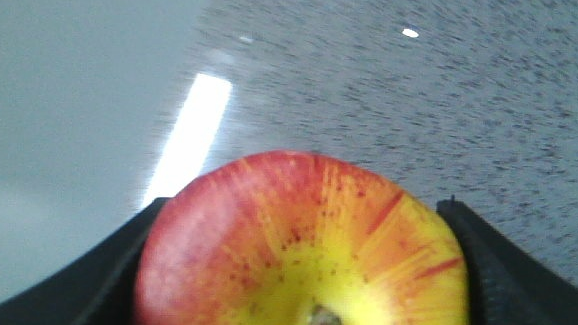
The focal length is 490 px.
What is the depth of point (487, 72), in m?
0.28
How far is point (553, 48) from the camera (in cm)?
28.0
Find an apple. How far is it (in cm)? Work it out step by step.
Pixel: (290, 259)
Edges: (141, 259), (463, 259)
Size in pixels = 463 − 141 = 322 px
Physical size ≈ 5.7 cm
Depth = focal length × physical size ÷ size in pixels = 490 × 5.7 ÷ 322 = 8.7 cm
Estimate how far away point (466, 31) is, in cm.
29.0
